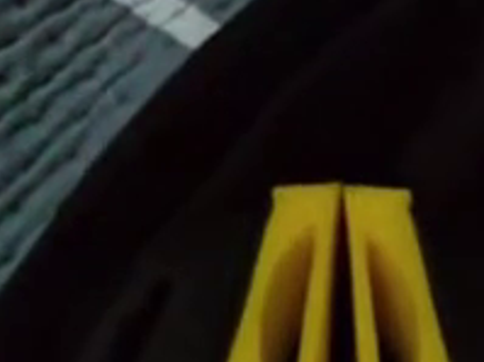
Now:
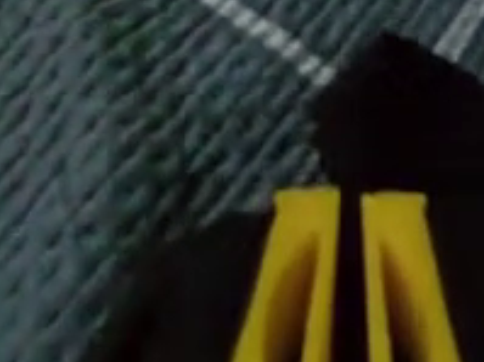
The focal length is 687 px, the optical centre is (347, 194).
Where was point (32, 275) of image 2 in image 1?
out of view
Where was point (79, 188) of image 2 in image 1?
out of view
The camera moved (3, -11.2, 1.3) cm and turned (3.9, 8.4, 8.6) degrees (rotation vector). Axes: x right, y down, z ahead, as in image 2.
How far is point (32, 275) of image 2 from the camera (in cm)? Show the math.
In image 1: out of view, so can't triangulate
Estimated depth ≈ 24.2 cm
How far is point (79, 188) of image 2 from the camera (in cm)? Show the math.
In image 1: out of view, so can't triangulate
Estimated depth ≈ 26.4 cm
